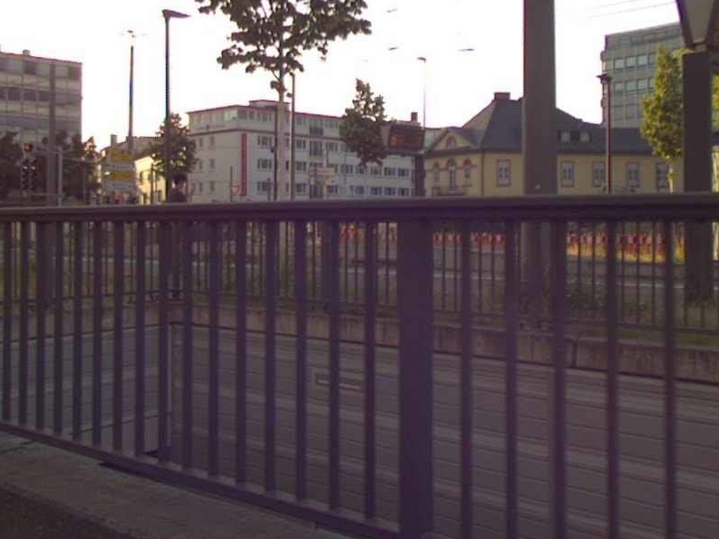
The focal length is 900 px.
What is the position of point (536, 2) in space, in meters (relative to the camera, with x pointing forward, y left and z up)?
(9.63, -1.88, 2.78)

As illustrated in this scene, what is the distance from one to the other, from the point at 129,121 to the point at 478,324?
56.1 meters

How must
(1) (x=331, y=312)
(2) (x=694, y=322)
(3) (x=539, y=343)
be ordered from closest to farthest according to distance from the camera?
1. (3) (x=539, y=343)
2. (2) (x=694, y=322)
3. (1) (x=331, y=312)

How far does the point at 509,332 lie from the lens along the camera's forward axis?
26.5 ft

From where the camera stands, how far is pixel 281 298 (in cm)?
1079

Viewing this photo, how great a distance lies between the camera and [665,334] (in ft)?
25.9

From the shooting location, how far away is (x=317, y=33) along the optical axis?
11.5 metres

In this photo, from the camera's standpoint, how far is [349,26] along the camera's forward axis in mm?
11169

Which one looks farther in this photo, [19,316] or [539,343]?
[19,316]

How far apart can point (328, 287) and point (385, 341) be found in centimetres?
106

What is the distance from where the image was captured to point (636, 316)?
9014mm

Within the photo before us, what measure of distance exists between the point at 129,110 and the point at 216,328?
177ft

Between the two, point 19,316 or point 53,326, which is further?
point 19,316

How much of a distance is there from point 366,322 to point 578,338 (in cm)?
215

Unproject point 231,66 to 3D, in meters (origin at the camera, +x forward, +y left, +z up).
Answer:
(11.26, 1.63, 2.50)

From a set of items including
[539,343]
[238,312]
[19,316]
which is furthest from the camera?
[19,316]

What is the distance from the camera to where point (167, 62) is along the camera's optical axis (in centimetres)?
1552

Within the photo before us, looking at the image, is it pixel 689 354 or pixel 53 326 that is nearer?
pixel 689 354

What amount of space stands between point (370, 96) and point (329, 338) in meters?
21.0

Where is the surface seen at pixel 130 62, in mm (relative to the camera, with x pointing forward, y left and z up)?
(61070, 15956, 13923)

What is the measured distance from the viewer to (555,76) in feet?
31.9

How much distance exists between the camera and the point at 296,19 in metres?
11.5

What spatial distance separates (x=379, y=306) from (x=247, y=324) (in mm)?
1490
